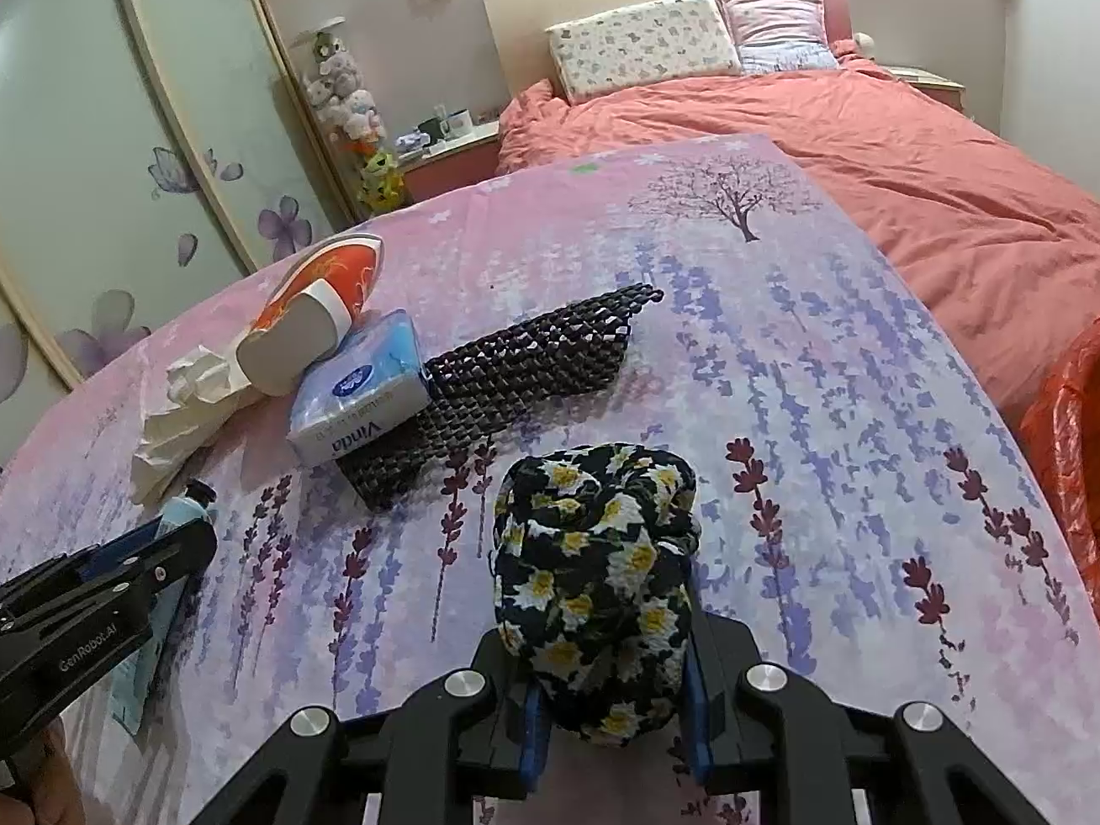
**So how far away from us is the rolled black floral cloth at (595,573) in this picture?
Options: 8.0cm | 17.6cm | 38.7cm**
8.0cm

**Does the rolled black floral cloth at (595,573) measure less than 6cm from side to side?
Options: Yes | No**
Yes

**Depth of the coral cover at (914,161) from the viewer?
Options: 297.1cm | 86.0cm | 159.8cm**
86.0cm

